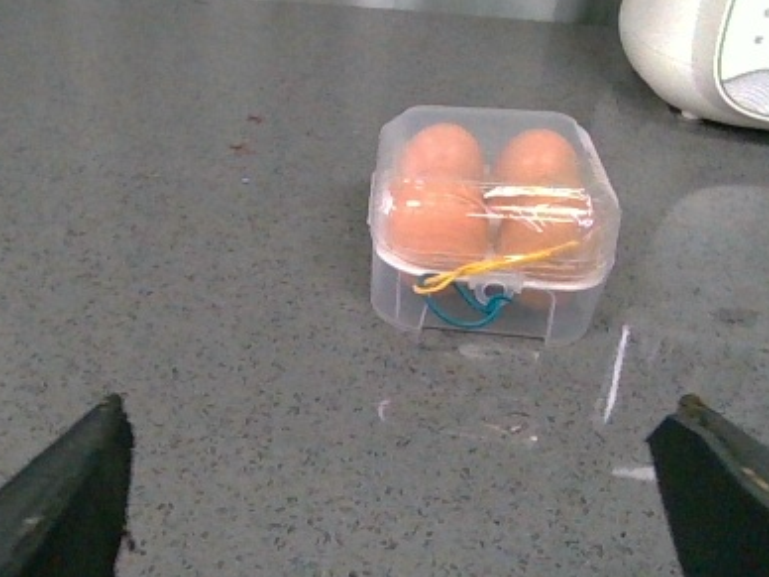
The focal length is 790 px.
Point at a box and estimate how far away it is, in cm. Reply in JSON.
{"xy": [494, 211], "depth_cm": 31.8}
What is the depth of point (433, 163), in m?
0.349
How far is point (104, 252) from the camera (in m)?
0.380
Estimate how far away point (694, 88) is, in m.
0.520
